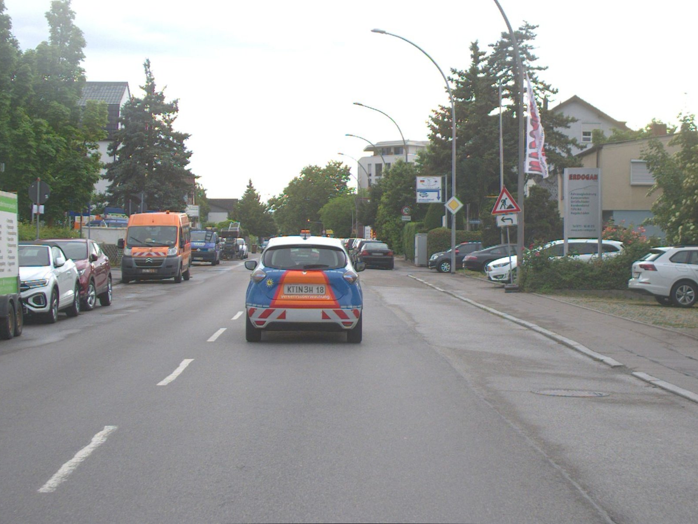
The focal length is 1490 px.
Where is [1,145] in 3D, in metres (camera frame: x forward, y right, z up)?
(45.40, -10.55, 3.53)

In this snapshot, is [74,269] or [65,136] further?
[65,136]

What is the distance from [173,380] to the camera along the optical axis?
52.3 ft

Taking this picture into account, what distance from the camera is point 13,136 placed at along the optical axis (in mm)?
45305

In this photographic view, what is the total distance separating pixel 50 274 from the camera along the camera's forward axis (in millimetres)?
27261

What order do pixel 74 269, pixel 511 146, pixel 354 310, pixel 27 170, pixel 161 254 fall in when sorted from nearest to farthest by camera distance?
pixel 354 310 → pixel 74 269 → pixel 27 170 → pixel 161 254 → pixel 511 146

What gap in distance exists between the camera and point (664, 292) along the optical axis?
115 ft

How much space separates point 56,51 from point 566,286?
23051 mm

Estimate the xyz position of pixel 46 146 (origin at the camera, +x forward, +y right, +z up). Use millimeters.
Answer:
(45259, -9174, 3488)

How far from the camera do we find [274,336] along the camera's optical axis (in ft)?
75.1

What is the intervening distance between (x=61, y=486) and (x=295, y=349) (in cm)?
1120

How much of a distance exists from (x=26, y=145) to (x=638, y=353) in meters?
27.9

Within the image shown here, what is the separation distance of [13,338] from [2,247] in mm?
1450

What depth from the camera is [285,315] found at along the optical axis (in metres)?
20.8

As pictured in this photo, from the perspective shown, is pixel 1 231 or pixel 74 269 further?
pixel 74 269

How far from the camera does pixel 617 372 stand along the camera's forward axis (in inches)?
729

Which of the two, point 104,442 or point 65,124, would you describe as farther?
point 65,124

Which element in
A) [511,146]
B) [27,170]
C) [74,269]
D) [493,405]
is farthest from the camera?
[511,146]

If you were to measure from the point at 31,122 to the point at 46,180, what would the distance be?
1.84 meters

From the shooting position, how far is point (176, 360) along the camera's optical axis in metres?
18.5

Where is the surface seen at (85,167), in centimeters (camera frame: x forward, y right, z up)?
(5472, -967, 342)

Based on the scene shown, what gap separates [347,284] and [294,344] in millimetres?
1141

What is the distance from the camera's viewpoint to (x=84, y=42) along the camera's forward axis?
56603 millimetres
